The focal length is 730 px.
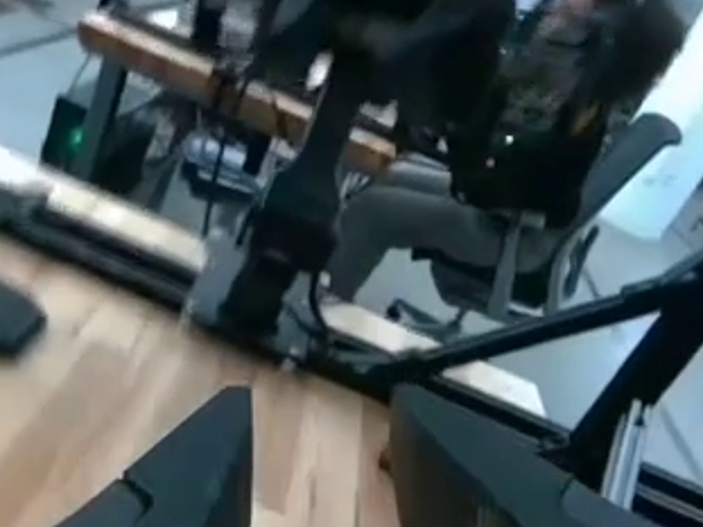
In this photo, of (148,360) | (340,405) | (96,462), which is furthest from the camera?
(340,405)

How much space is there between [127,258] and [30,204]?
0.636 feet

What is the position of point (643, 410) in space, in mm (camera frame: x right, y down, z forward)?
(269, 138, 709)

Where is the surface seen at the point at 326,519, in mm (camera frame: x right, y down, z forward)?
(-20, 193, 547)

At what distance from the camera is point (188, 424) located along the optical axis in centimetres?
8.9

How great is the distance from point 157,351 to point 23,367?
4.89 inches

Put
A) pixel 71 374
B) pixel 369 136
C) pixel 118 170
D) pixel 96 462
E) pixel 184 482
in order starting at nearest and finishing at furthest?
pixel 184 482
pixel 96 462
pixel 71 374
pixel 369 136
pixel 118 170

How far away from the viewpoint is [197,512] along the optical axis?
6.5cm

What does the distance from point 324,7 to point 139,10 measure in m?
1.729

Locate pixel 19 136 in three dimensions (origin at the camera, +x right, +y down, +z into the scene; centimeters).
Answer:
(-142.1, -54.3, 300.7)

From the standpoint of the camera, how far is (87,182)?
187.1cm

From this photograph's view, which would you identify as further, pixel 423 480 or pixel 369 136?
pixel 369 136

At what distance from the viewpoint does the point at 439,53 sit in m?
0.341

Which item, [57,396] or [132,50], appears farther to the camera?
[132,50]

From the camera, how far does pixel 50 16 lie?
4.727m

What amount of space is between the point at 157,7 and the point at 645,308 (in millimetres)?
1720

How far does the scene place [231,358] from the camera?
26.65 inches

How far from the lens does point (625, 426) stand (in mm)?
704

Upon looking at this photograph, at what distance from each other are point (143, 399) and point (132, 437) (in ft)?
0.161

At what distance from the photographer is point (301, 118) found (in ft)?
5.348

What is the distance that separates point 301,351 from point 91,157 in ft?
4.430

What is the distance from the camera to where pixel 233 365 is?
2.190 ft
